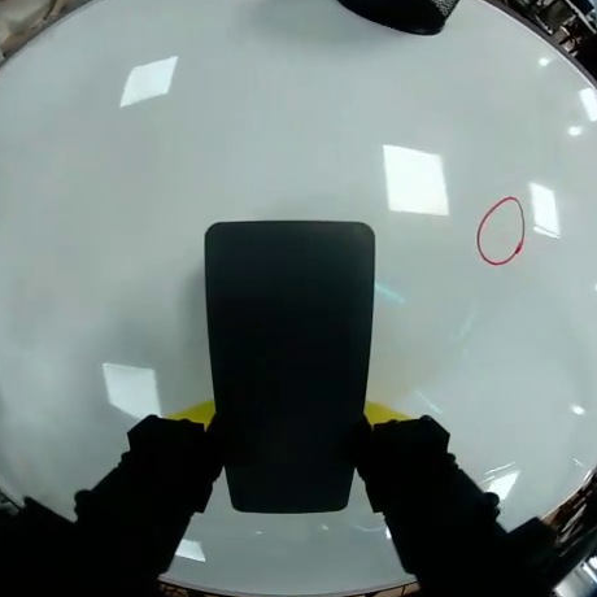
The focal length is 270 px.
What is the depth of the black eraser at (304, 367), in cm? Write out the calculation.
Real size ≈ 4.9 cm
Endpoints: (212, 367), (367, 367)
Size in the image = 367 - 212 = 155 px
Distance = focal length · real size / size in the image = 270 · 4.9 / 155 = 8.5 cm
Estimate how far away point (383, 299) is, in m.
0.11
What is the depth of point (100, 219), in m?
0.11
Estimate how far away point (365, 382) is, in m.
0.08
